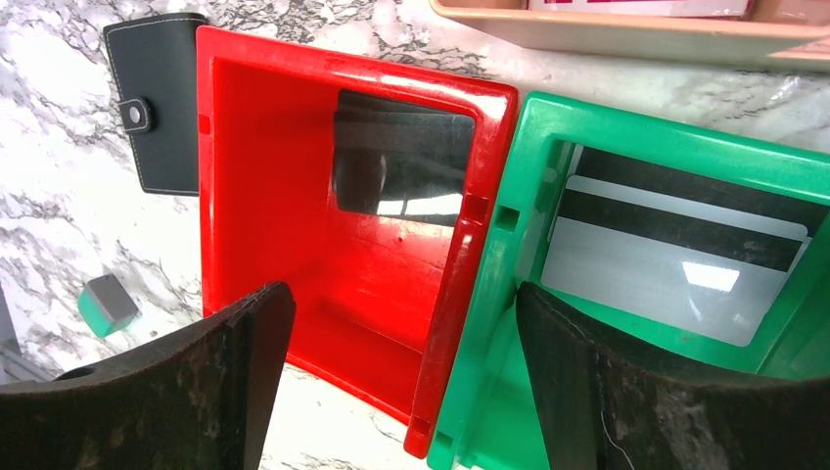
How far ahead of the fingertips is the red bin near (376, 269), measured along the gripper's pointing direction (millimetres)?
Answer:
61
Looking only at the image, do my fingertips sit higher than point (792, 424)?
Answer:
Yep
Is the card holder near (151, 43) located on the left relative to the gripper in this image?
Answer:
Yep
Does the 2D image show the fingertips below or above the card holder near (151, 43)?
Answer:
Below
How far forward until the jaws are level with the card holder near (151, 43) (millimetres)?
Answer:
164
